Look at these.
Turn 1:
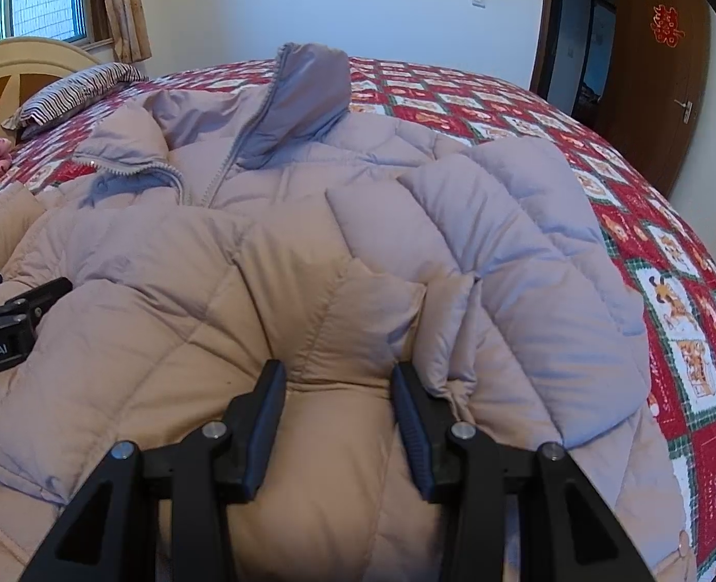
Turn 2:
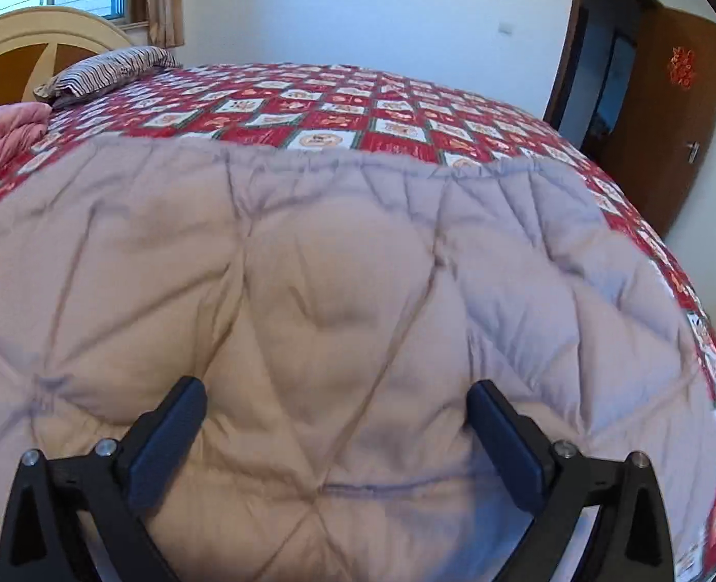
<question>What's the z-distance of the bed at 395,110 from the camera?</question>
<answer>53.4 cm</answer>
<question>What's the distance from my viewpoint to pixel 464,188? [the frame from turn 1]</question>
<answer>16.4 cm</answer>
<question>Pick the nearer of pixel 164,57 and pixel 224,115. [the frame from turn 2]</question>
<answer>pixel 224,115</answer>
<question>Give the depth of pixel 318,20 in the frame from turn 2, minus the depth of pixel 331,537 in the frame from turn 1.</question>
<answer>128.3 cm</answer>
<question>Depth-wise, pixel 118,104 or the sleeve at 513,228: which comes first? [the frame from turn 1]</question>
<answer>the sleeve at 513,228</answer>
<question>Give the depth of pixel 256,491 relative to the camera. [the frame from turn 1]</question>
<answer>6.6 cm</answer>
